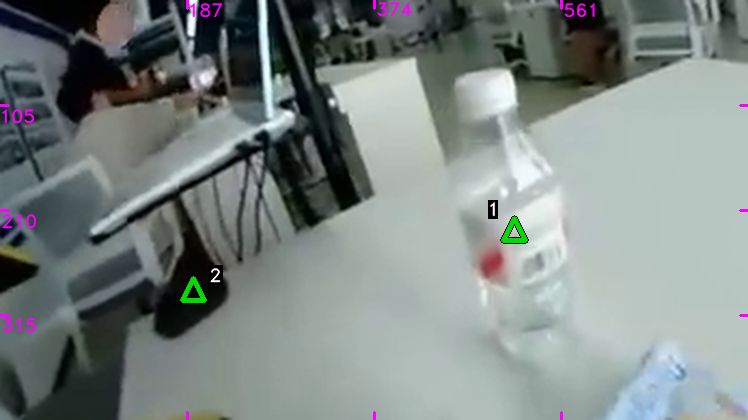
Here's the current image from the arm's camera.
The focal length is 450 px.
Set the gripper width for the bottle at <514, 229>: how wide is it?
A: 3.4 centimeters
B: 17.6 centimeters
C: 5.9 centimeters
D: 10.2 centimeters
C
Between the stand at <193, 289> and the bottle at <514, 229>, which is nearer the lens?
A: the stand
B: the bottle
B
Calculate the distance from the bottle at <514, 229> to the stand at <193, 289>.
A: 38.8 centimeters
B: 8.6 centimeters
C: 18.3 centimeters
A
